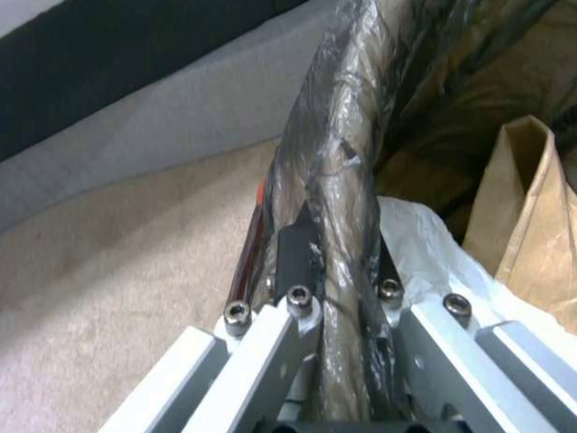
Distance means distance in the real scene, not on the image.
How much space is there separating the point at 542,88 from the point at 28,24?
1.791ft

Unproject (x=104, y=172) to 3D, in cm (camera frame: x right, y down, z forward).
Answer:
(-39.9, -7.2, 66.4)

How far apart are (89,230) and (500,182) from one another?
2.416 ft

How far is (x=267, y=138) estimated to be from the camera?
669 mm

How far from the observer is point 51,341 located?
1.839 ft

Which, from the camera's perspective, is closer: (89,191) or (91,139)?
(91,139)

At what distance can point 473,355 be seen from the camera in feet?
0.245

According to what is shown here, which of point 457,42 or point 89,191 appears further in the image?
point 89,191

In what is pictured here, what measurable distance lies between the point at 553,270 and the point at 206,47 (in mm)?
518

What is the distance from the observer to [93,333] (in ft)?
1.805

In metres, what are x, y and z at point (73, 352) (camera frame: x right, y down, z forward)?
(-0.383, 0.183, 0.541)

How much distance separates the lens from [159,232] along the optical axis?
62.3cm

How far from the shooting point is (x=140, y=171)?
0.679 m

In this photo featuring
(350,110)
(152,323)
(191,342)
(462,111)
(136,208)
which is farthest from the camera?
(136,208)

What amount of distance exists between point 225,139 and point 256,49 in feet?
0.553

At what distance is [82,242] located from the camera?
2.151 feet

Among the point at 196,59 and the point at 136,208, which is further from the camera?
the point at 136,208

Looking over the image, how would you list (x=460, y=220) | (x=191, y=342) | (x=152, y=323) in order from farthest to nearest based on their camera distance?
1. (x=152, y=323)
2. (x=460, y=220)
3. (x=191, y=342)

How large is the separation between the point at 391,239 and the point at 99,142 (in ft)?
2.036

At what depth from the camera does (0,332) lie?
0.594 metres

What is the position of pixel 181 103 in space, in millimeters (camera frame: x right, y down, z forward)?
(-198, -157, 574)

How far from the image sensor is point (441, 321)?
0.279 feet

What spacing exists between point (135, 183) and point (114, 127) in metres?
0.135
